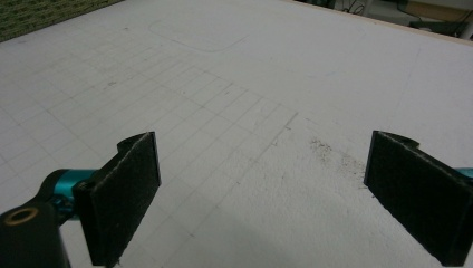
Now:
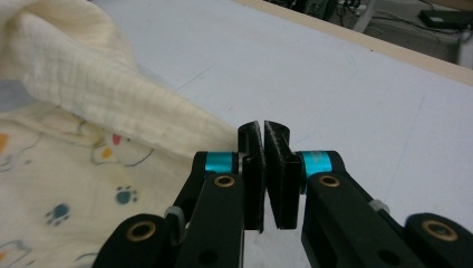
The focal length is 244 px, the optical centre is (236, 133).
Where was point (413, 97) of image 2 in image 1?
[412, 50]
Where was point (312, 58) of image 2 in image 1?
[329, 28]
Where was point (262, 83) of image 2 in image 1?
[292, 43]
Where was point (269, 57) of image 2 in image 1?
[294, 28]
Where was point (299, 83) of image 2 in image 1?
[321, 43]
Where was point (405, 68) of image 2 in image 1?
[403, 33]
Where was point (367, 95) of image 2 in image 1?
[376, 49]
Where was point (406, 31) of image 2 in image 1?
hidden
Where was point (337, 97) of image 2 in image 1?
[353, 51]
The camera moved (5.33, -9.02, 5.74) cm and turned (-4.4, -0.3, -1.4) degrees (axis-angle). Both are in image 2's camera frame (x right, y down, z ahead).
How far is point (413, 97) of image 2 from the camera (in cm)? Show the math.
Match in image 1: (412, 50)
Lens distortion: small
With the camera's turn undone = (412, 50) rotated by (4.4, 0.3, 1.4) degrees = (421, 33)
Shift in y = 33 - 97 = -64 px
Pixels from centre = 33 - 133 = -100 px
Depth = (focal length * move down - pixels from centre * move ahead) / shift = (244 * (-9.02) - (-100) * 5.74) / (-64) = (-2200.88 - (-574)) / (-64) = -1626.88 / (-64) = 25.4 cm
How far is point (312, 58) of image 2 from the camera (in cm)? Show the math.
Match in image 1: (329, 28)
Lens distortion: small
With the camera's turn undone = (329, 28) rotated by (4.4, 0.3, 1.4) degrees = (337, 7)
Shift in y = 7 - 58 = -51 px
Pixels from centre = 7 - 133 = -126 px
Depth = (focal length * move down - pixels from centre * move ahead) / shift = (244 * (-9.02) - (-126) * 5.74) / (-51) = (-2200.88 - (-723.24)) / (-51) = -1477.64 / (-51) = 29.0 cm
